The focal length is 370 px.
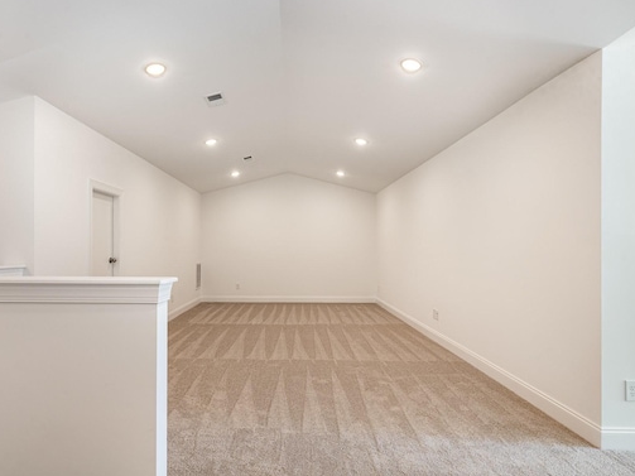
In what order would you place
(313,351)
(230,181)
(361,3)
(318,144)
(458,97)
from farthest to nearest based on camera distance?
(230,181), (318,144), (313,351), (458,97), (361,3)

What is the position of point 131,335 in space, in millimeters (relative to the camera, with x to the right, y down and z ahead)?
(-768, 402, 1460)

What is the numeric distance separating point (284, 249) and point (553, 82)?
6.05 metres

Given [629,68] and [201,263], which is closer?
[629,68]

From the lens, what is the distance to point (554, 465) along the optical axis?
2.10 m

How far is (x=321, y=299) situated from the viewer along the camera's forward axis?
8.05 metres

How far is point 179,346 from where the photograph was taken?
4.25 m

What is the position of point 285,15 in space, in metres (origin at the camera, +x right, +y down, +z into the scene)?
(-0.22, -1.51, 2.54)

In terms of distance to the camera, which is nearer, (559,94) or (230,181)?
(559,94)

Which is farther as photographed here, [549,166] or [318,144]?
[318,144]

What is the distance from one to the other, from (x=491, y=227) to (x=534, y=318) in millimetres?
944

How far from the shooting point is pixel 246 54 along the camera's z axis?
2.98 metres

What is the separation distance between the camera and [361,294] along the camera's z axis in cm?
817

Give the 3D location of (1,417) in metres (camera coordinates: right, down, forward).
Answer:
(-1.34, 0.76, 1.45)

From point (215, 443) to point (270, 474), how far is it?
1.47ft

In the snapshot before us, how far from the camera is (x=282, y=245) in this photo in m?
8.15

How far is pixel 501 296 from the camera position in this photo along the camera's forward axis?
11.0 ft

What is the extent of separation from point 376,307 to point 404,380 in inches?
170

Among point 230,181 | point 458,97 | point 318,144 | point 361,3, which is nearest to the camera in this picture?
point 361,3

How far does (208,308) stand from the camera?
712 cm

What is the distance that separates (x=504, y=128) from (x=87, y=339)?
345cm

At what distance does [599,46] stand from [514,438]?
7.90 ft

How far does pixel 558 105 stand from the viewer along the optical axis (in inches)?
106
